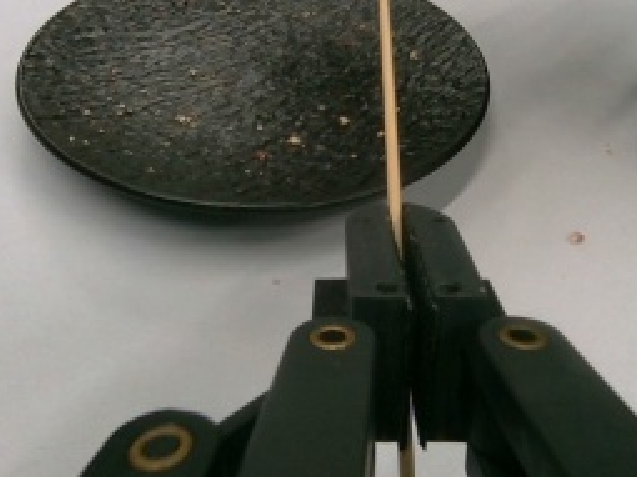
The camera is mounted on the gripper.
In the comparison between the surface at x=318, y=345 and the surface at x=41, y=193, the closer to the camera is the surface at x=318, y=345.
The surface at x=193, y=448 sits 5.8 centimeters from the camera.
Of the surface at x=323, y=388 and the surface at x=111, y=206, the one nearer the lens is the surface at x=323, y=388.
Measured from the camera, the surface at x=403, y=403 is 8.0 centimeters away.
